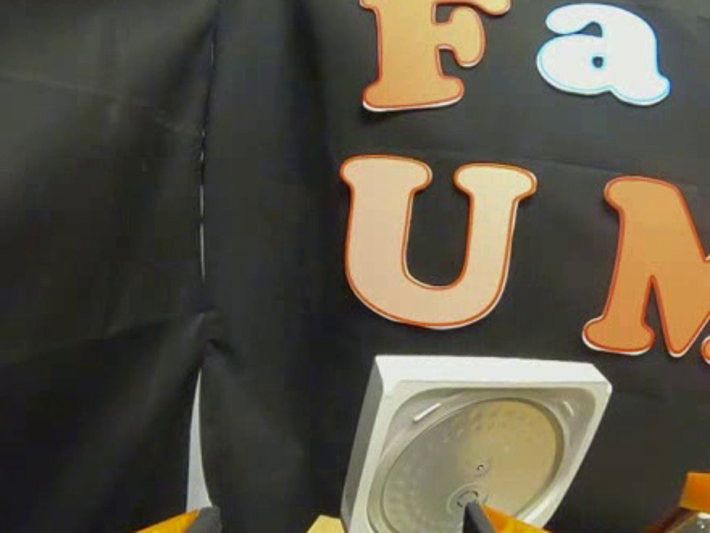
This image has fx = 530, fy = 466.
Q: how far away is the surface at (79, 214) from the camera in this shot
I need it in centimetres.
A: 64.8 centimetres
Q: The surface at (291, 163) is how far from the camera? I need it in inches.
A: 38.8 inches
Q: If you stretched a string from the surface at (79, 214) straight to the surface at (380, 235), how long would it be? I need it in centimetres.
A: 49.9 centimetres
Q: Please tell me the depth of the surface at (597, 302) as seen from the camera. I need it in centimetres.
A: 76.0 centimetres
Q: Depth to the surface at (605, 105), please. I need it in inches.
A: 30.5 inches
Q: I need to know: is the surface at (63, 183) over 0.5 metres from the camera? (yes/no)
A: yes
